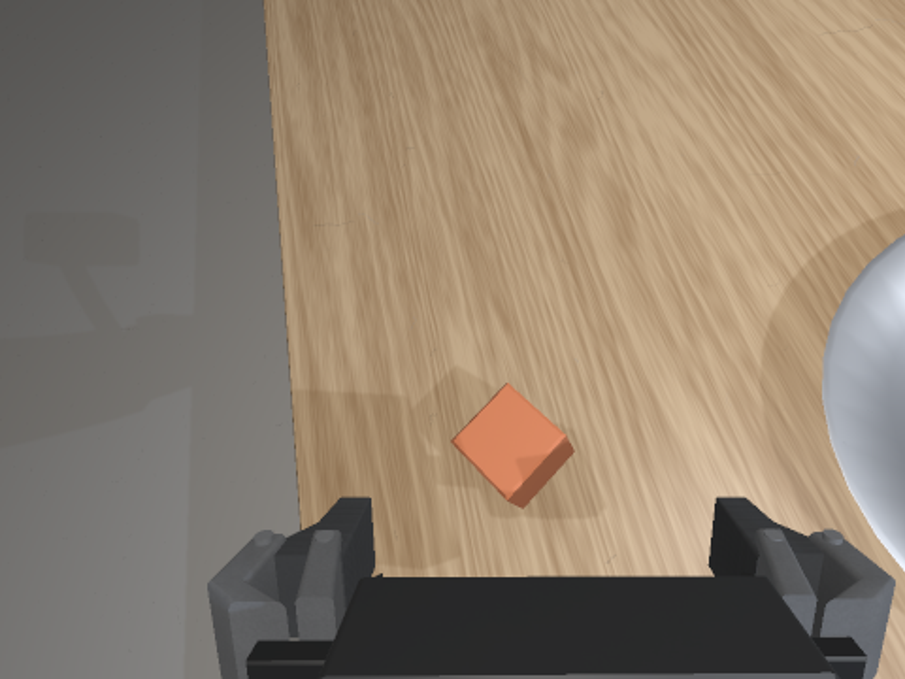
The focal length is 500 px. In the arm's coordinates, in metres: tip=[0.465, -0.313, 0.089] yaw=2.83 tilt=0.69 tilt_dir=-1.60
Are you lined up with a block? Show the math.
Block: pixel (513, 446)
Where the gripper would land, going straight down: (570, 542)
Offset right in the picture ≈ -0.018 m
Offset up in the picture ≈ 0.035 m
Picture right, in the arm's axes = (cos(yaw), sin(yaw)) = (cos(2.83), sin(2.83)) = (-0.952, 0.307)
Picture up, in the arm's axes = (-sin(yaw), cos(yaw)) = (-0.307, -0.952)
Move = offset right × picture right + offset up × picture up = -0.018 × (-0.952, 0.307) + 0.035 × (-0.307, -0.952) = (0.006, -0.039) m
Target = tip + move = (0.465, -0.313) + (0.006, -0.039) = (0.471, -0.352) m
Distance to move = √(0.006² + (-0.039)²) = 0.039 m
Lined up (within 0.02 m)? 0.039 ≥ 0.02, so no
